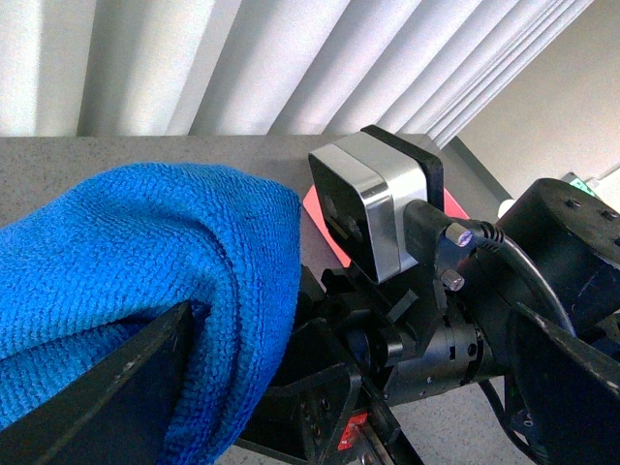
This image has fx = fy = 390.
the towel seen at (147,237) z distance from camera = 0.098 meters
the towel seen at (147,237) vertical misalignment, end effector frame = 0.021 meters up
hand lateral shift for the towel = 0.050 meters to the left
